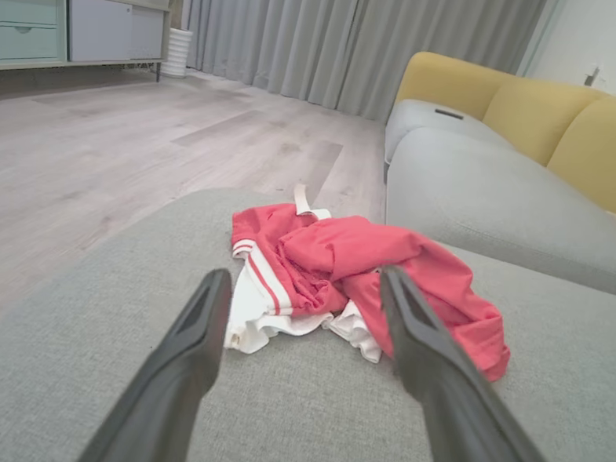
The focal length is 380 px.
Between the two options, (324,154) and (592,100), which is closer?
(592,100)

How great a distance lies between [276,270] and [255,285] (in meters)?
0.020

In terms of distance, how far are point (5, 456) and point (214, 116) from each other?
2398mm

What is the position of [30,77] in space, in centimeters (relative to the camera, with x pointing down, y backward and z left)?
(-88.9, -217.4, 159.7)

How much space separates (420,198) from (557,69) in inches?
94.68

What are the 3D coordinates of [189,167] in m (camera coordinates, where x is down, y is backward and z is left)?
(-0.254, -1.542, 0.475)

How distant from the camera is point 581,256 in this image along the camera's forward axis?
710 mm

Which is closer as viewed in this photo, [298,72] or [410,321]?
[410,321]

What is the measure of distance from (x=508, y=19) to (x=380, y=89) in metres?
1.194

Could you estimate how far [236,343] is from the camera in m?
0.249

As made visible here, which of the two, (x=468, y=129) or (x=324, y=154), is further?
(x=324, y=154)

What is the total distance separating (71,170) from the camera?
1.280m

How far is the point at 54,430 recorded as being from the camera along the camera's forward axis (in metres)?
0.192

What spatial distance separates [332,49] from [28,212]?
323.2 centimetres

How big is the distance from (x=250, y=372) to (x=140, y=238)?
0.658ft

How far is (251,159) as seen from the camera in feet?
5.968

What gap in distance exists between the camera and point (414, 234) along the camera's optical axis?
0.301 metres

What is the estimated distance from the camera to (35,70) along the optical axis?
2327 millimetres

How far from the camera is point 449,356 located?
73 mm

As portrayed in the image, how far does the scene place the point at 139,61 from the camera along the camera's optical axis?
100.93 inches

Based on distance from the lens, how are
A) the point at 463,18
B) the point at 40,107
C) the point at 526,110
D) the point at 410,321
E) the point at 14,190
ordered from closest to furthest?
the point at 410,321, the point at 14,190, the point at 40,107, the point at 526,110, the point at 463,18

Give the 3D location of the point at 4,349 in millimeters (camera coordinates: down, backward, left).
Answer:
(76, -235, 195)

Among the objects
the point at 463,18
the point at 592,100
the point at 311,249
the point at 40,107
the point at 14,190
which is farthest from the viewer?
the point at 463,18
